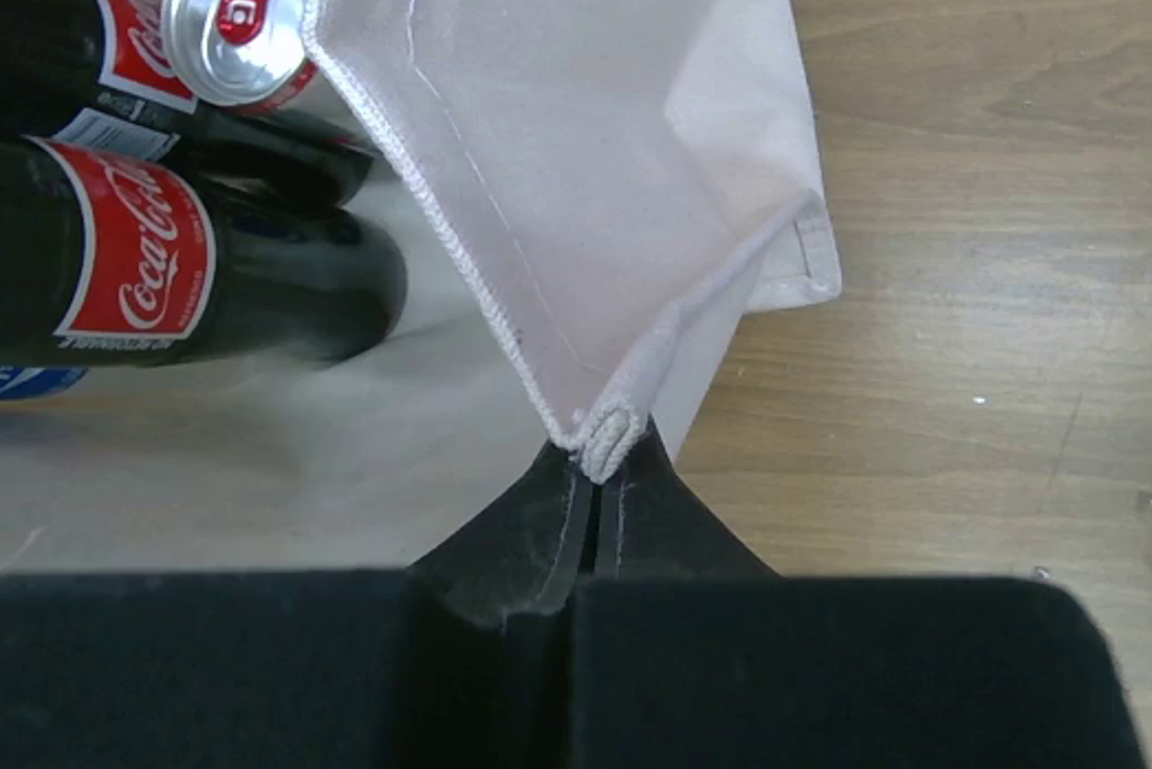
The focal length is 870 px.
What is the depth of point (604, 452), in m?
0.112
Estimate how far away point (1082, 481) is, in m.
0.318
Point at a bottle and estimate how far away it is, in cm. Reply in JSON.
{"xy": [78, 256], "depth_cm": 21.4}
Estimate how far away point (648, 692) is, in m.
0.031
